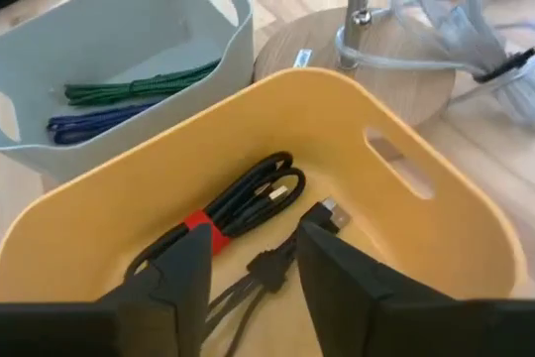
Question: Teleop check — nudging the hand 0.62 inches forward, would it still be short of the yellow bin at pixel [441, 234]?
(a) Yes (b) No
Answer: a

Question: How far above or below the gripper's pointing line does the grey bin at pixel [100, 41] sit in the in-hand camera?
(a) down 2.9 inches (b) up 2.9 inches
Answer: b

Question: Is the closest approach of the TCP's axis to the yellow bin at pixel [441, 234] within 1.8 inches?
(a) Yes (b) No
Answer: b

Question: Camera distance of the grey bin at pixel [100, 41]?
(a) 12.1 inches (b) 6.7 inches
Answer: a

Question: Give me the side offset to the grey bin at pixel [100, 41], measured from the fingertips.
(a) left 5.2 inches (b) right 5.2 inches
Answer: a

